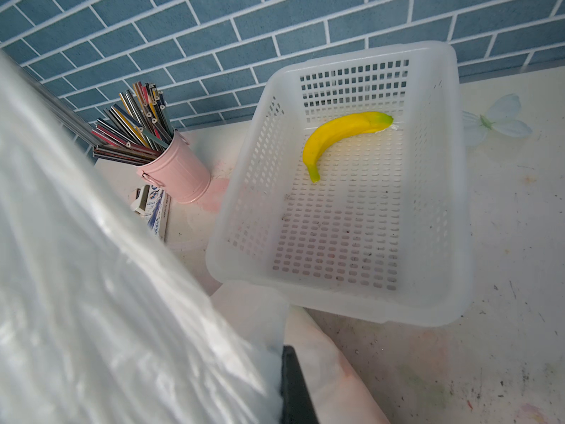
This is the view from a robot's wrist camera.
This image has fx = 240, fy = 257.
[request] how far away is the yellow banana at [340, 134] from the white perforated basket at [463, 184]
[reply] approx 0.213 metres
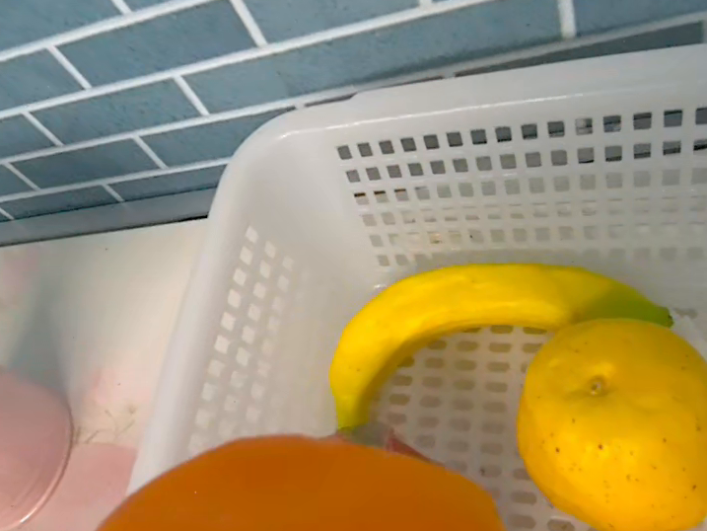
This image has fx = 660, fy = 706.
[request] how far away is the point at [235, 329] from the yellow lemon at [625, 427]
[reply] approx 0.158 metres
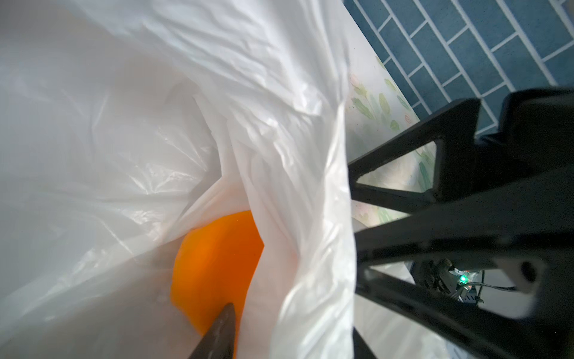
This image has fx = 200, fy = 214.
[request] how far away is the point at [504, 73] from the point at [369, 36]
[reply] approx 0.284 metres
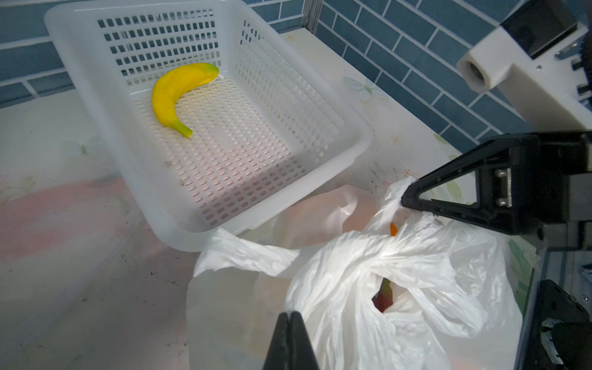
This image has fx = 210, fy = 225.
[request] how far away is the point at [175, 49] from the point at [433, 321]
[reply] approx 0.469 metres
